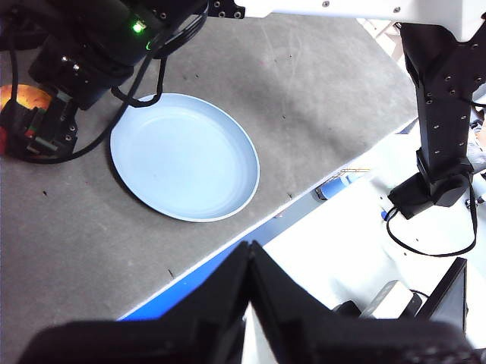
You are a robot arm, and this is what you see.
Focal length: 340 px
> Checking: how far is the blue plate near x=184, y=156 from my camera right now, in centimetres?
46.1 centimetres
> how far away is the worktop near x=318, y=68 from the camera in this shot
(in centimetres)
72.5 centimetres
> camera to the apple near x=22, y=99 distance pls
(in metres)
0.344 metres
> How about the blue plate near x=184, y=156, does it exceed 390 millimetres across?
no
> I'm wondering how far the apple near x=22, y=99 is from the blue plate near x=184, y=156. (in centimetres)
18.7 centimetres
